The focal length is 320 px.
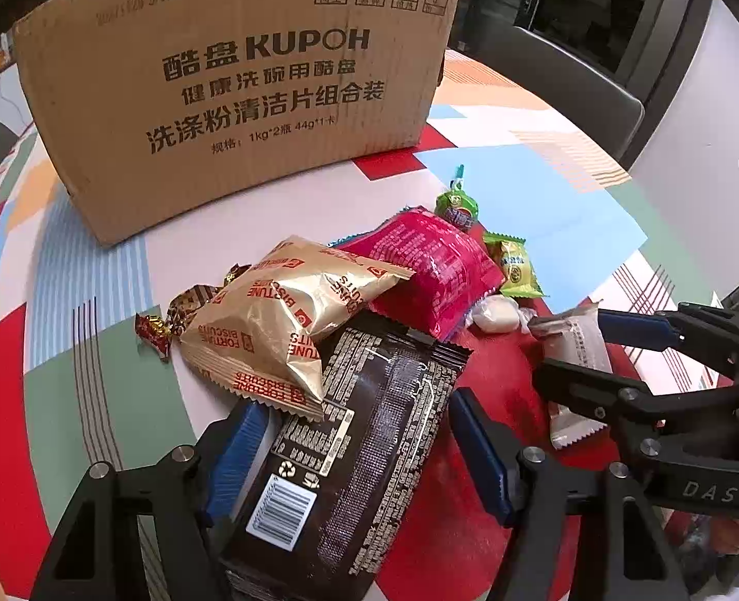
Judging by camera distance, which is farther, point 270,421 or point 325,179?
point 325,179

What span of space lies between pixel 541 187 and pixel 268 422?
10.25 inches

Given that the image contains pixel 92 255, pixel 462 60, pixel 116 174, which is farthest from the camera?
pixel 462 60

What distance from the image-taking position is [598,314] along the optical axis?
0.13 metres

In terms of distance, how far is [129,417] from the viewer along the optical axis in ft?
0.33

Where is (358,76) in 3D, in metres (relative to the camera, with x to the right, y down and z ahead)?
(-0.005, -0.123, 0.143)

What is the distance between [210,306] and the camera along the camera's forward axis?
0.353 feet

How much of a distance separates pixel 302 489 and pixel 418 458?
4.1cm

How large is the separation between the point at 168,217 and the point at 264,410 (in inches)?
5.08

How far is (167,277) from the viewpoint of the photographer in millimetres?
139

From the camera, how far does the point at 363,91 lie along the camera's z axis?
0.503 ft

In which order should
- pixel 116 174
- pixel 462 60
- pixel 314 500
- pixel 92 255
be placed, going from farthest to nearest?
pixel 462 60
pixel 92 255
pixel 116 174
pixel 314 500

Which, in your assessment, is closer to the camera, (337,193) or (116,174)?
(116,174)

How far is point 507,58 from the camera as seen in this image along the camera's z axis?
47.9 centimetres

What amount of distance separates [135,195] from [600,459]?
11.00 inches

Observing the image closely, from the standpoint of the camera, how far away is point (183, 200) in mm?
149

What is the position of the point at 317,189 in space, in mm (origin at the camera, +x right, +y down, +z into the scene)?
(-31, -68, 183)

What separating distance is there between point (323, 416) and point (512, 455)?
59 mm

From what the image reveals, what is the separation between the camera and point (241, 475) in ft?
0.25

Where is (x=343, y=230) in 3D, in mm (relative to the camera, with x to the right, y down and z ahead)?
(-14, -37, 167)

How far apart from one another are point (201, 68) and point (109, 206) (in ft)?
0.28

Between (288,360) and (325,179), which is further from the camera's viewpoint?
(325,179)

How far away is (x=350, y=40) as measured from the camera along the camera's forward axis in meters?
0.12
